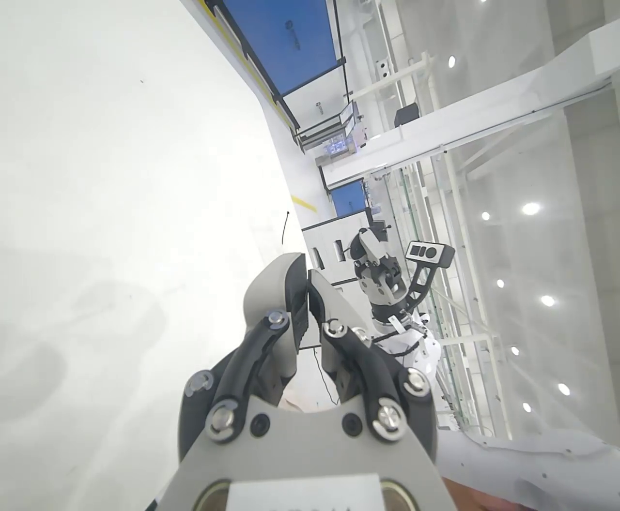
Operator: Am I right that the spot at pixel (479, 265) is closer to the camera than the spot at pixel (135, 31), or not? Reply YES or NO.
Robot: NO.
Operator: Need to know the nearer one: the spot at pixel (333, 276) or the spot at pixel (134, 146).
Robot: The spot at pixel (134, 146).
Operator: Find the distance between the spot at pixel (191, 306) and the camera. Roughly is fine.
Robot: Approximately 9 inches.
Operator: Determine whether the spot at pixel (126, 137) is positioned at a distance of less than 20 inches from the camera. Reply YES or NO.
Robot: YES.
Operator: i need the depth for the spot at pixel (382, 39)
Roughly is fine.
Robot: Approximately 153 inches.
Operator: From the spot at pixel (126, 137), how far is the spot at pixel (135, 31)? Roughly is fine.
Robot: Approximately 6 inches.
